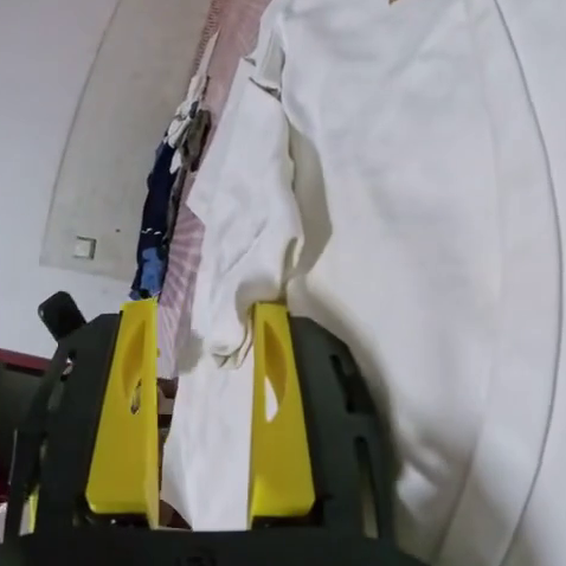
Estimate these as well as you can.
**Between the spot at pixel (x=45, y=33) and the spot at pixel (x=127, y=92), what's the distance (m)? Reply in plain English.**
Straight line: 0.58 metres.

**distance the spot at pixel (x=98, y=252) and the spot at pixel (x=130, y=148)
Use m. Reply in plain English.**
Close to 0.53 metres.

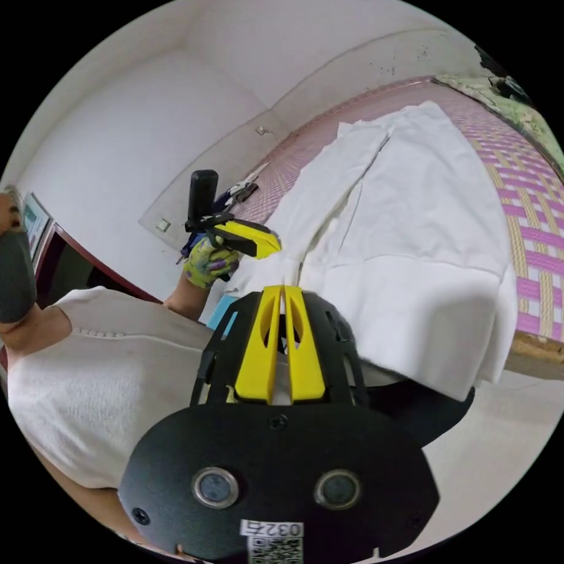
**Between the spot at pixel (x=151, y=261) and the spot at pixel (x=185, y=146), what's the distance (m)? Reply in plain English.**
Straight line: 1.15 metres.

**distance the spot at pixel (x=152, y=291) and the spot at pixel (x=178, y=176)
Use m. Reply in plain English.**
Close to 1.09 metres.

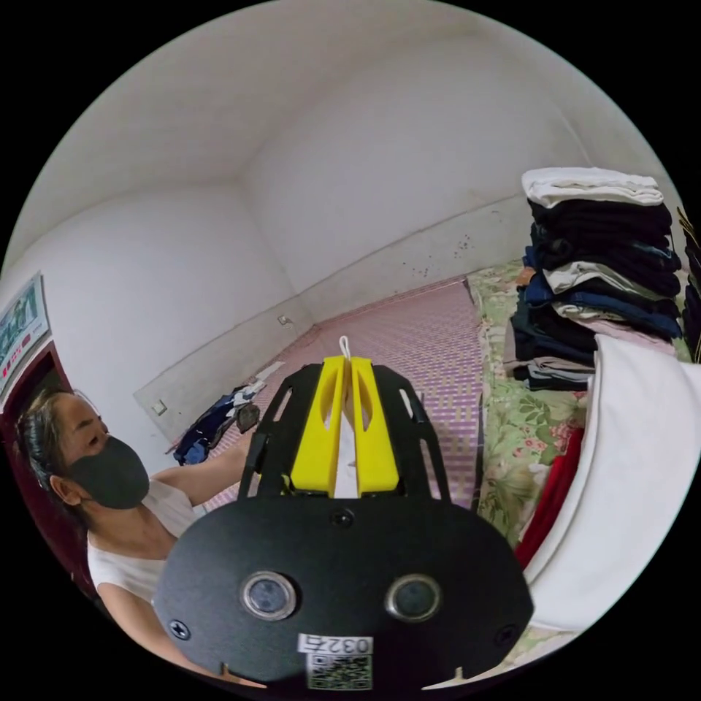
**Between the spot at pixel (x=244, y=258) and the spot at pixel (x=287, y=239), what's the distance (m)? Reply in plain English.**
Straight line: 0.52 metres.

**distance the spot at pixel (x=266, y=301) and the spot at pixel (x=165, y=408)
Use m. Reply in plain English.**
Close to 1.47 metres.

